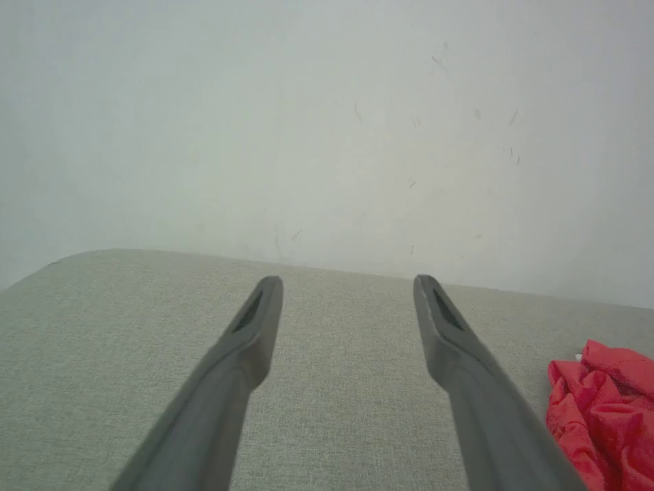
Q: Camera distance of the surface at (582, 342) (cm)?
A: 37.0 centimetres
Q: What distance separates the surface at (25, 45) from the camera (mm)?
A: 554 millimetres
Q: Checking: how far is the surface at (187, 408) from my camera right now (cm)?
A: 6.4 centimetres
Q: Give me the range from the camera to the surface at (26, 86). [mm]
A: 579 millimetres
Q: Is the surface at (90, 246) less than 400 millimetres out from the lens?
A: no
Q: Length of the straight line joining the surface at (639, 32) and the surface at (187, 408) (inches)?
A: 30.4 inches
